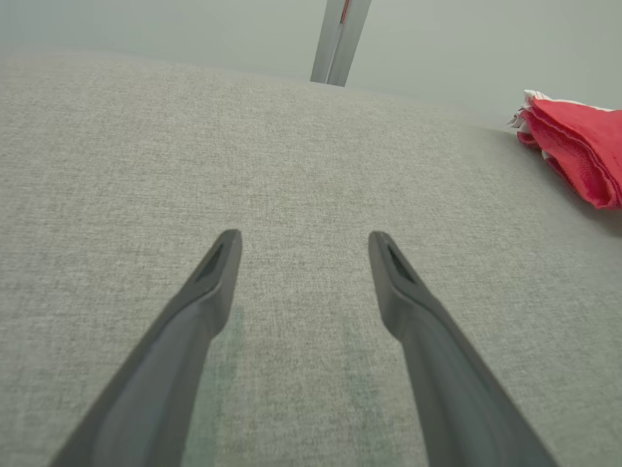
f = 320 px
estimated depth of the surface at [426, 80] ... 67.0 cm
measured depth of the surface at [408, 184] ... 21.4 cm
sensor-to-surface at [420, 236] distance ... 18.1 cm
